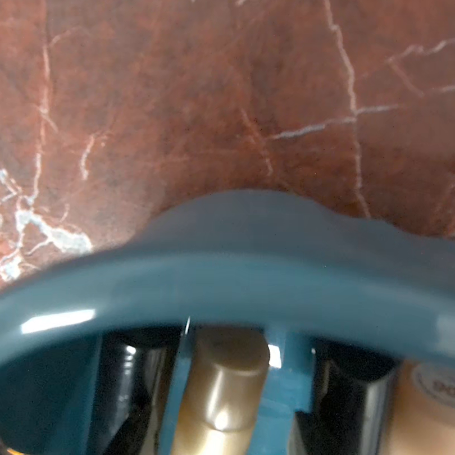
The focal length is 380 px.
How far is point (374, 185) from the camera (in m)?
0.093
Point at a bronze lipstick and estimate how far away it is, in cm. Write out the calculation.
Position in the image: (219, 410)
Edges: (174, 429), (248, 446)
Size in the image = √((248 − 174)² + (446 − 429)²) = 76 px
Real size ≈ 1.9 cm
Depth = focal length × real size / size in the image = 380 × 1.9 / 76 = 9.5 cm
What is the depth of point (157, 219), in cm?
9.7
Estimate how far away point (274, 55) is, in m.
0.087
